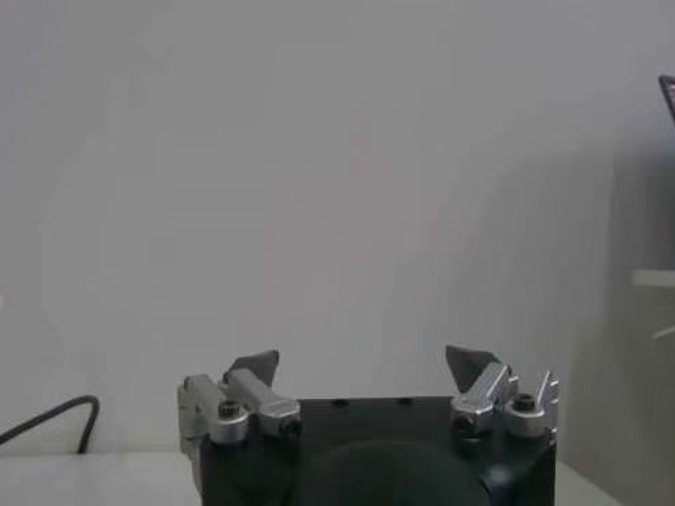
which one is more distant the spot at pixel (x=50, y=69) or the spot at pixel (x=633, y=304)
The spot at pixel (x=633, y=304).

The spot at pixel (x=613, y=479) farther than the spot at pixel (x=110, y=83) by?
87 mm.

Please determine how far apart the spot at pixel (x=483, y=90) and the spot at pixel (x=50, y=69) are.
481 mm.

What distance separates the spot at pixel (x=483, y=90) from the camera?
549 mm.

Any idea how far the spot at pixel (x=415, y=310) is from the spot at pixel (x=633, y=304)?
303 mm.

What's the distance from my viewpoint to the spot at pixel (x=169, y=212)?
493 mm.

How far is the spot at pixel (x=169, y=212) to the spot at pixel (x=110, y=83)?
149 mm.

